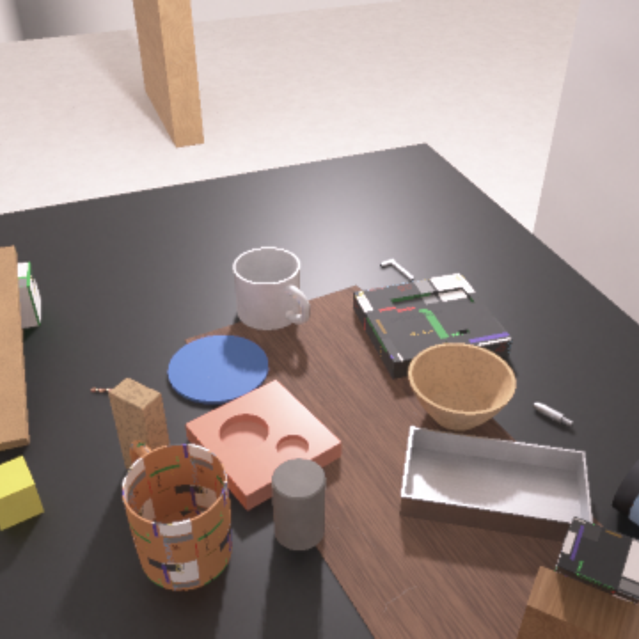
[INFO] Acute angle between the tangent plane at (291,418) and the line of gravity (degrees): 90
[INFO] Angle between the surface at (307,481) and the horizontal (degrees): 0
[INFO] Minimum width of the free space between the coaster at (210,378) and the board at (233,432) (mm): 14
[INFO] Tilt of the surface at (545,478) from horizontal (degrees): 0
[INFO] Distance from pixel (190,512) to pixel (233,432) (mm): 90
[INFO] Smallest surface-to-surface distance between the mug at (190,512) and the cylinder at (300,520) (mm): 33
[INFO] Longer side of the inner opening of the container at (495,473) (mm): 144
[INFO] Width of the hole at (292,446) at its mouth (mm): 29
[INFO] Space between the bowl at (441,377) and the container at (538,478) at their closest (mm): 11
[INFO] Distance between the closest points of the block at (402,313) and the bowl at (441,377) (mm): 19
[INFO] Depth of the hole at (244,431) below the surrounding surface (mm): 10
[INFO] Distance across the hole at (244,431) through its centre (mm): 44
